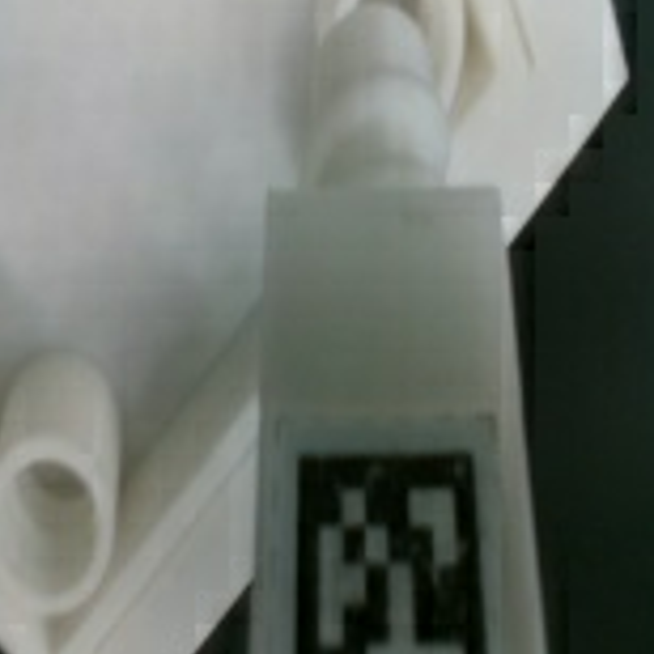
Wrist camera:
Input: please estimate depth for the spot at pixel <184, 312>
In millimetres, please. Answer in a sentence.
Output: The camera is separated from the spot at pixel <184, 312> by 197 mm.
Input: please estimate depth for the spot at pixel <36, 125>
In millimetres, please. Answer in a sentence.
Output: The camera is separated from the spot at pixel <36, 125> by 178 mm.
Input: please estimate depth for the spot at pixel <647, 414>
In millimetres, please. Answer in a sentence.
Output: The camera is separated from the spot at pixel <647, 414> by 244 mm.
